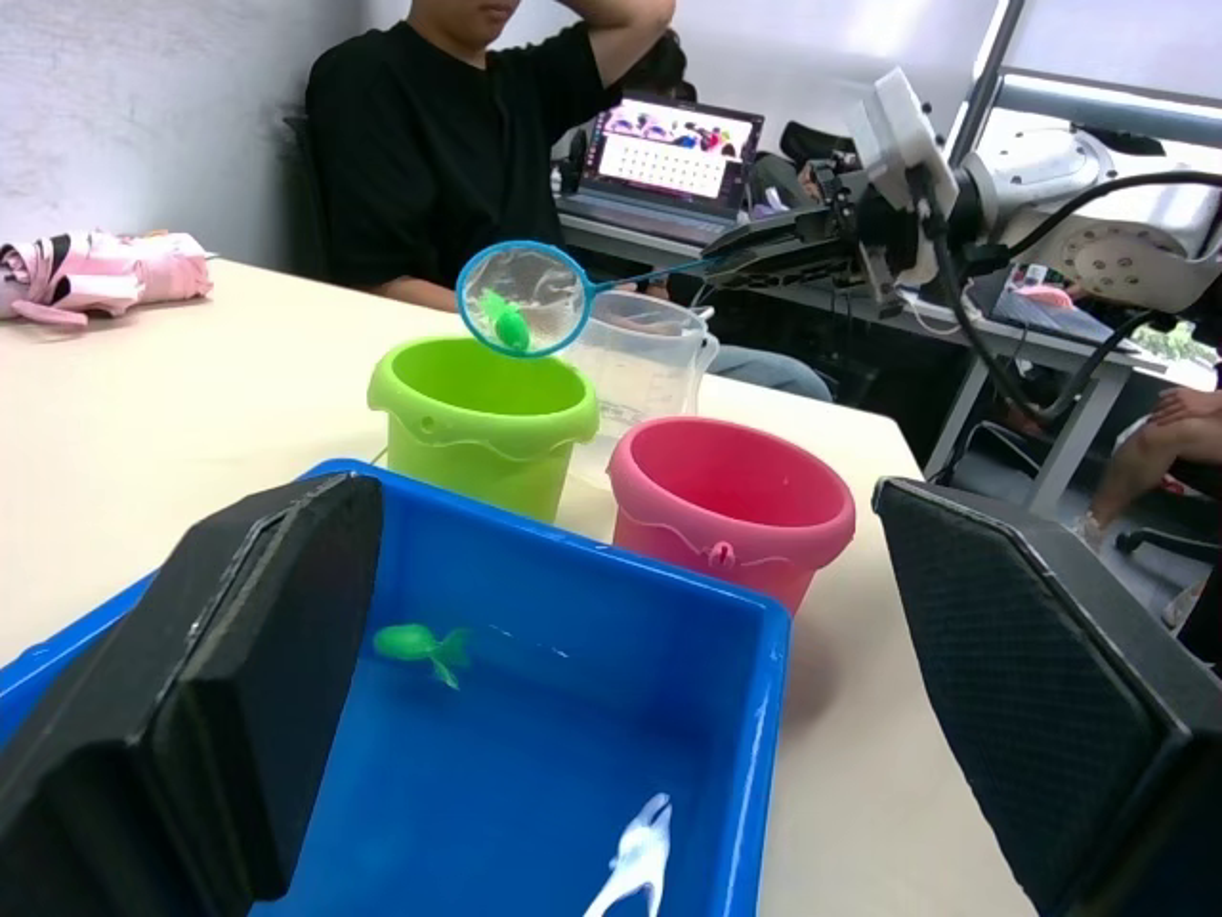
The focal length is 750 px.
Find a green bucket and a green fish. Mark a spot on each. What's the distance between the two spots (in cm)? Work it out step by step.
Green bucket: at (485, 425), depth ≈ 34.3 cm
Green fish: at (405, 640), depth ≈ 30.1 cm
Offset in the image plane ≈ 9.2 cm
Depth offset = 34.3 − 30.1 = 4.2 cm
Total distance = √(offset in the image plane² + depth offset²) = √(9.2² + 4.2²) = 10.1 cm
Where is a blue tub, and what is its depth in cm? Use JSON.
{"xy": [625, 677], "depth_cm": 29.8}
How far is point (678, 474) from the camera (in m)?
0.393
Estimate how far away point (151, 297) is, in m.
0.636
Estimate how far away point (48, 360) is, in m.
0.525
